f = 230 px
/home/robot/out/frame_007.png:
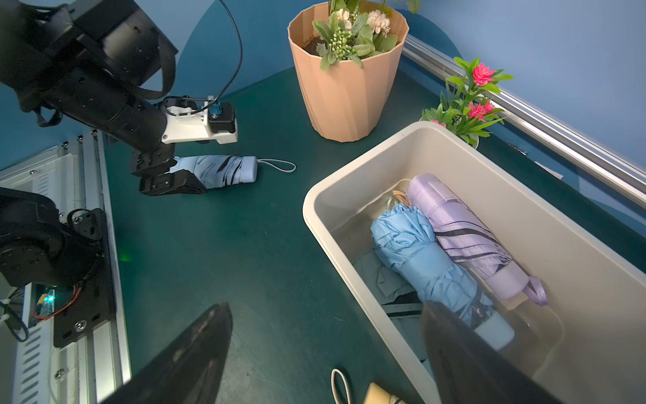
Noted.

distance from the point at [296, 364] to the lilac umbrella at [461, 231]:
26.0 cm
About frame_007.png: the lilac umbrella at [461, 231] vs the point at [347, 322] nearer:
the lilac umbrella at [461, 231]
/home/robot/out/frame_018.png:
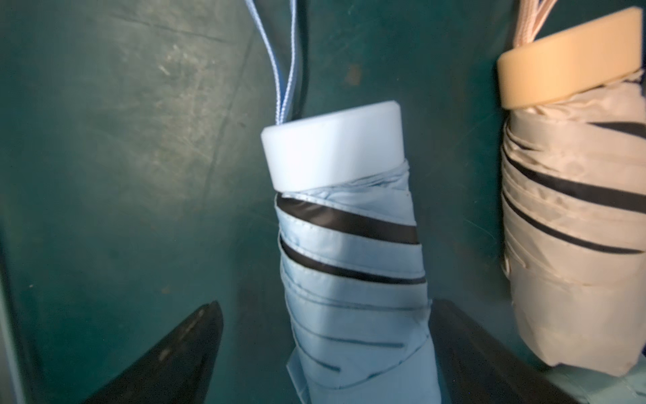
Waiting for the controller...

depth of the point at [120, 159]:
9.7 cm
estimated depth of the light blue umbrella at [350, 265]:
8.2 cm
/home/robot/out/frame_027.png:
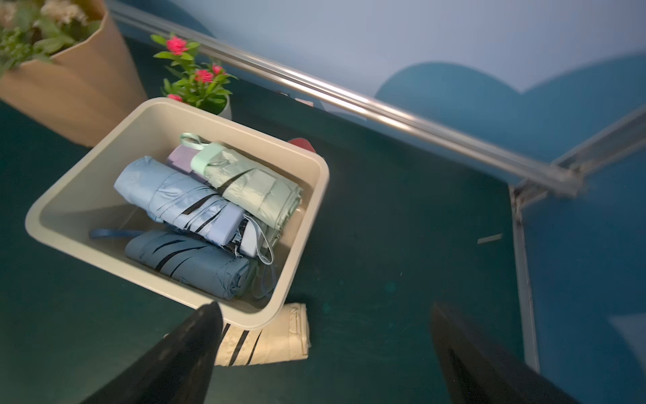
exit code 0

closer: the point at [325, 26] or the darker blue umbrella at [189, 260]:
the darker blue umbrella at [189, 260]
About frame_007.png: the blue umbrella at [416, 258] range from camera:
26.9 cm
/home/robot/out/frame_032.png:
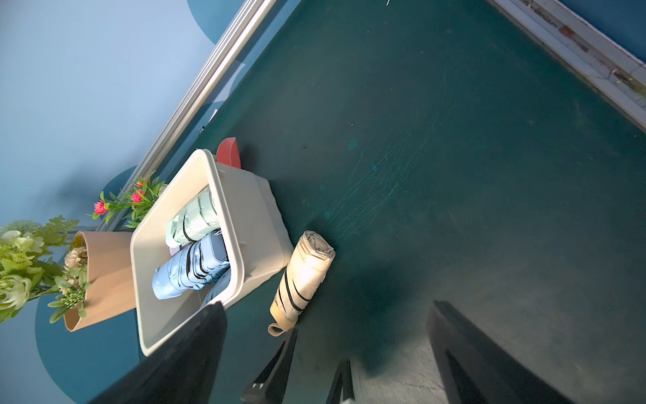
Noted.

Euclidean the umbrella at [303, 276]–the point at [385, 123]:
25.2 cm
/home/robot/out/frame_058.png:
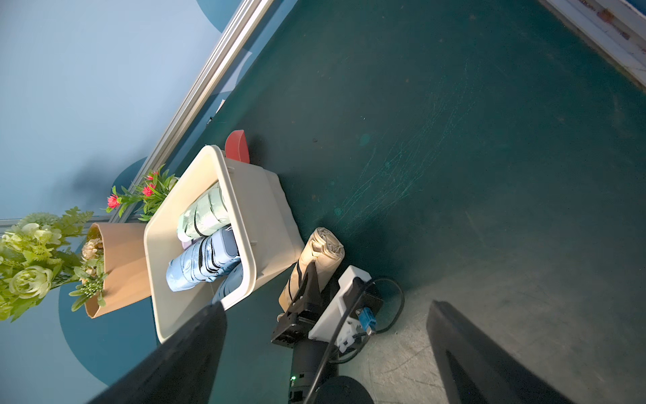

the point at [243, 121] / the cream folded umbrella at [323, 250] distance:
35.5 cm
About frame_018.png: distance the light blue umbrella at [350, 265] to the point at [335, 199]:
2.3 cm
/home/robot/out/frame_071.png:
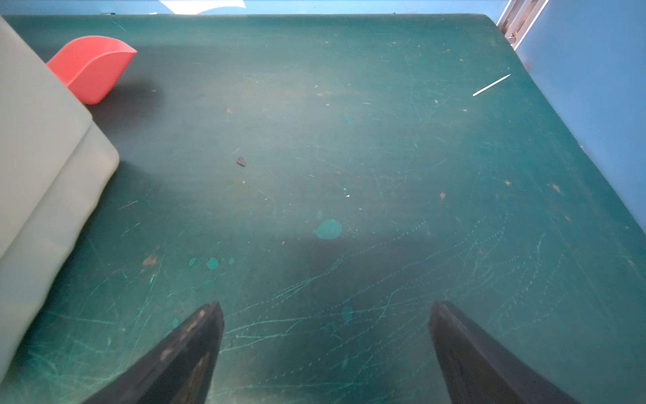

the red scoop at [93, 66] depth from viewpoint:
22.0 cm
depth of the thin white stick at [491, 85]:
27.0 cm
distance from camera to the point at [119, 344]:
13.8 cm
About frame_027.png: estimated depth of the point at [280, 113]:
57.2 cm
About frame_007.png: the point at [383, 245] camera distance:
28.8 cm
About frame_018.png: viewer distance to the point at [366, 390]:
8.8 cm
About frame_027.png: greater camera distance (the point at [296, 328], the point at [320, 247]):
the point at [320, 247]
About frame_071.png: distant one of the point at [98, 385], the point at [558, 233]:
the point at [558, 233]
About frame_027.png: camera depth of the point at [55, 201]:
26.0 cm
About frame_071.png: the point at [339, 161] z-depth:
21.1 cm
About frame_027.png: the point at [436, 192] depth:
52.6 cm
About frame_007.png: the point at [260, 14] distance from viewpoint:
52.6 cm
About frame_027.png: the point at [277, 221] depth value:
31.9 cm
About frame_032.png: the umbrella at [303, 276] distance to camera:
35.3 cm
